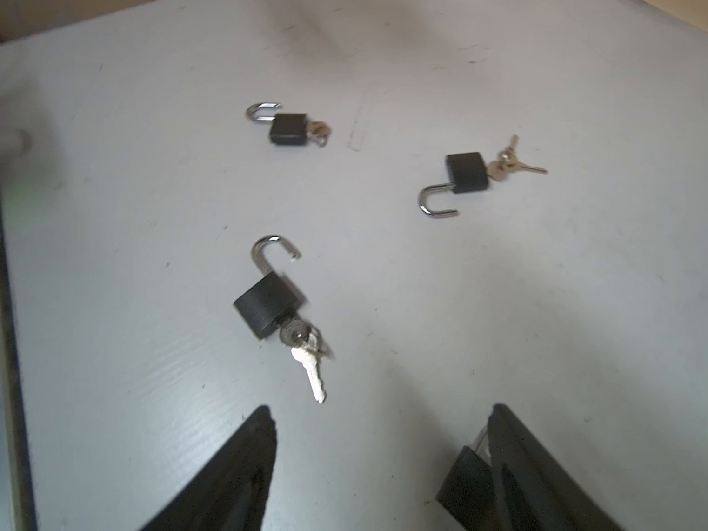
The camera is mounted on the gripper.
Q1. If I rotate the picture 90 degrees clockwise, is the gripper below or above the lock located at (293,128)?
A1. below

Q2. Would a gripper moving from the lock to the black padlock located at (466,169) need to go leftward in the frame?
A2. no

